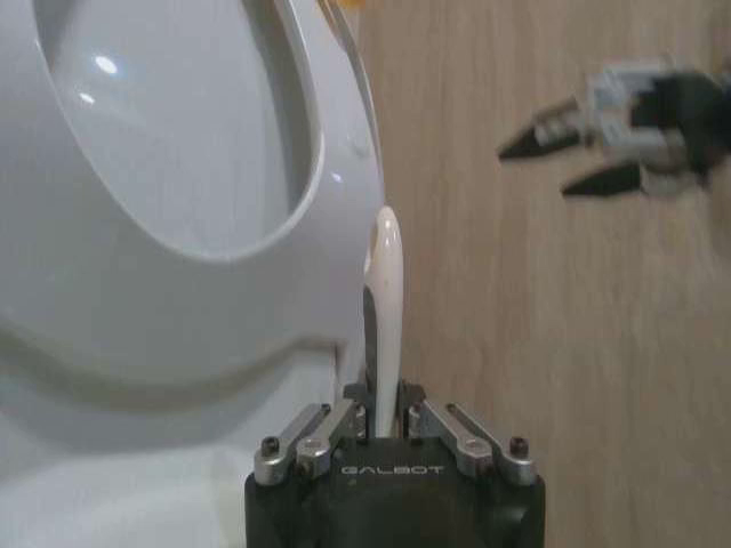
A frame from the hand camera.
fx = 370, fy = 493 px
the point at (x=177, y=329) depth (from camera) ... 258 mm
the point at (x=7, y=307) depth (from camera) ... 196 mm
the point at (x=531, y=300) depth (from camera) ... 570 mm
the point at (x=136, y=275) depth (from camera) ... 232 mm
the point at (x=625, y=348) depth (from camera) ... 485 mm
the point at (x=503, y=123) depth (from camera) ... 640 mm
